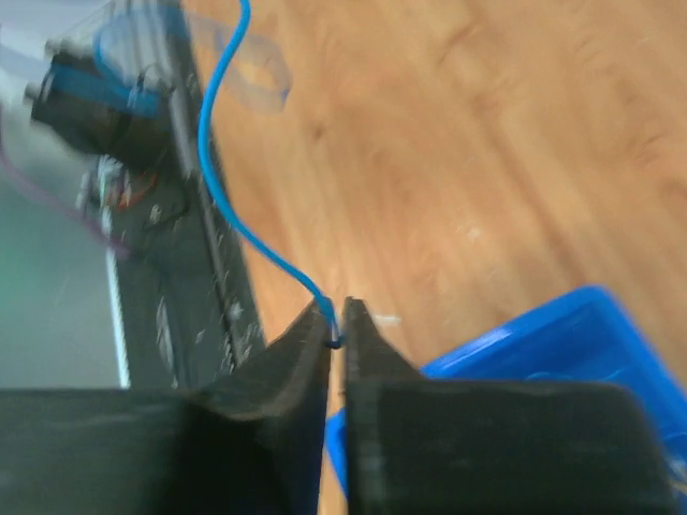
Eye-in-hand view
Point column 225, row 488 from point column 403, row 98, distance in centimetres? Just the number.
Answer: 45.0
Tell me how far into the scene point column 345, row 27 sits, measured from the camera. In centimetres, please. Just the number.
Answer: 51.1
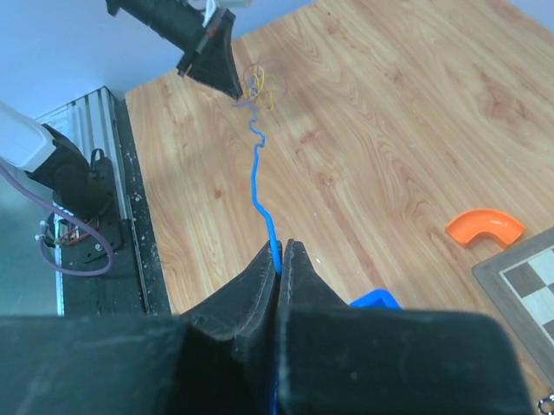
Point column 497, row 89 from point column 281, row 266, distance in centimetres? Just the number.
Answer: 57.3
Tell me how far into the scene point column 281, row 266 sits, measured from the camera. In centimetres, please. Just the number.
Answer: 11.4
